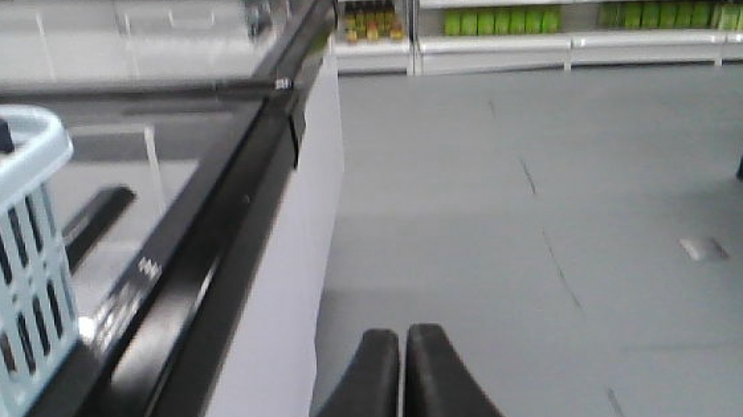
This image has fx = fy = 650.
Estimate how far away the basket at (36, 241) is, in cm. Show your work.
Physical span ≈ 16.7 cm
Endpoints: (36, 107), (36, 399)
Apparent span = 399 − 107 = 292 px
Depth = focal length × physical span / apparent span = 650 × 16.7 / 292 = 37.2 cm
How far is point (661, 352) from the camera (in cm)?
164.5
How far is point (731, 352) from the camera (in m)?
1.64
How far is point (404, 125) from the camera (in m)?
3.14
